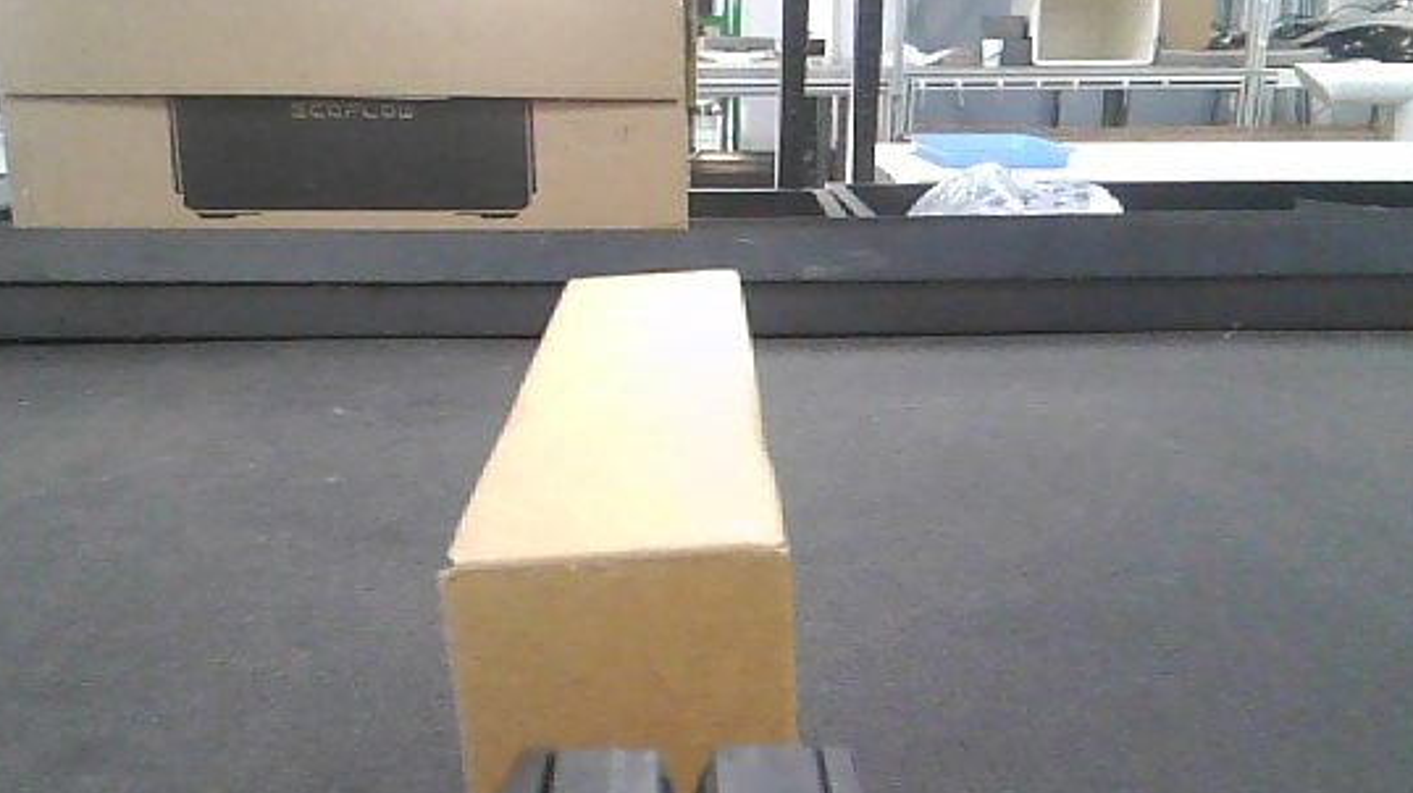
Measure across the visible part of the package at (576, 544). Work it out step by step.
Real span ≈ 5.3 cm
Edge pixels: (447, 552), (783, 532)
Span in the image = √((783 - 447)² + (552 - 532)²) = 337 px
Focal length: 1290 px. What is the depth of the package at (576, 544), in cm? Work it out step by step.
Distance = focal length · real span / span in the image = 1290 · 5.3 / 337 = 20.3 cm
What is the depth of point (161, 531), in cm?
59.8
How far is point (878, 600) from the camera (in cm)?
53.0
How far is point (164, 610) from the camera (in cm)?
51.9
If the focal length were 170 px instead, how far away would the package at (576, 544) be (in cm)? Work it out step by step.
Distance = focal length · real span / span in the image = 170 · 5.3 / 337 = 2.7 cm
